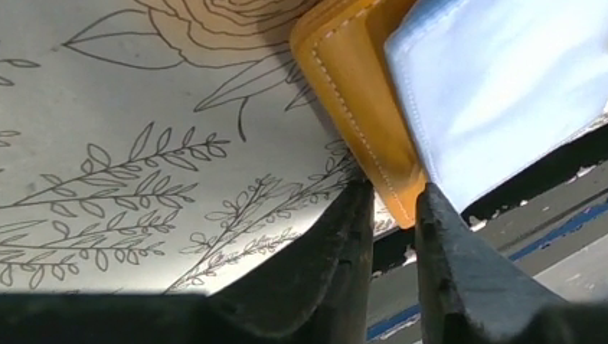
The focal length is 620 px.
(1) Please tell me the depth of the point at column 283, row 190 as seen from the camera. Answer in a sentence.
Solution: It's 13.6 cm away.
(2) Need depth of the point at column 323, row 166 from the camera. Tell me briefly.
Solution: Around 13.4 cm.
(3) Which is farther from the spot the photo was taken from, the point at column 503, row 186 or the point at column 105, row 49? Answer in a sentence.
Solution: The point at column 503, row 186 is the farther one.
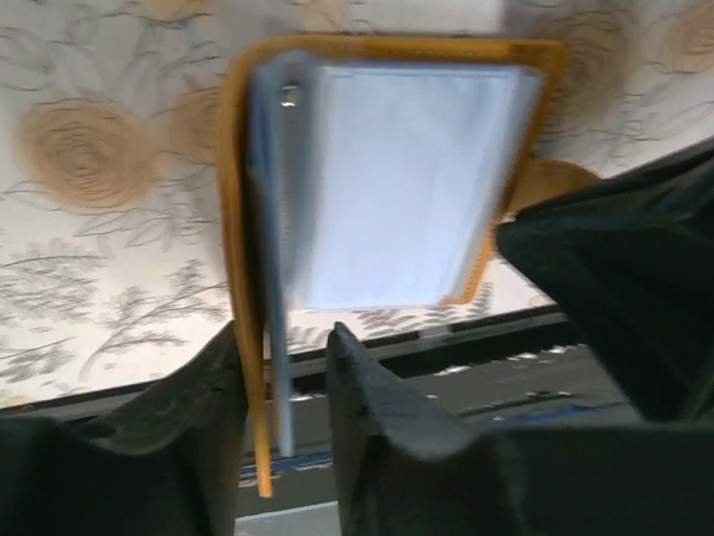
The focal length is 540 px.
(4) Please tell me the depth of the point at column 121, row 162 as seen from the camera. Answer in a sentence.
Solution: It's 15.6 cm away.
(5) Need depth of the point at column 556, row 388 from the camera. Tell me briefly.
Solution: Around 29.7 cm.
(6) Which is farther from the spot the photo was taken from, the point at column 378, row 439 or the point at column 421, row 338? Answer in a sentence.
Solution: The point at column 421, row 338 is the farther one.
